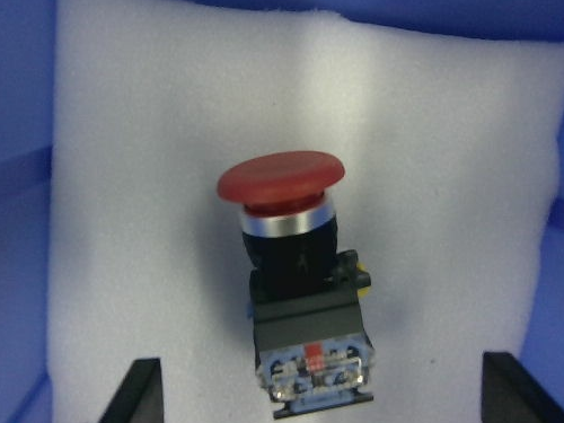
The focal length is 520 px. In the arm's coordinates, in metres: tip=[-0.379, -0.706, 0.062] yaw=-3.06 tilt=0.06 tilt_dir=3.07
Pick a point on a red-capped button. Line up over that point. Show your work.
Red-capped button: pixel (281, 183)
Going straight down, the gripper lands at: (318, 365)
Error right in the image ≈ -0.010 m
Error up in the image ≈ 0.057 m
Image right, in the arm's axes = (cos(yaw), sin(yaw)) = (cos(-3.06), sin(-3.06)) = (-0.997, -0.082)
Image up, in the arm's axes = (-sin(yaw), cos(yaw)) = (0.082, -0.997)
Move = error right × image right + error up × image up = -0.010 × (-0.997, -0.082) + 0.057 × (0.082, -0.997) = (0.015, -0.056) m
New position = tip + move = (-0.379, -0.706) + (0.015, -0.056) = (-0.364, -0.762) m
Distance to move = √(0.015² + (-0.056)²) = 0.058 m
Already lined up (within 0.02 m)? 0.058 ≥ 0.02, so no
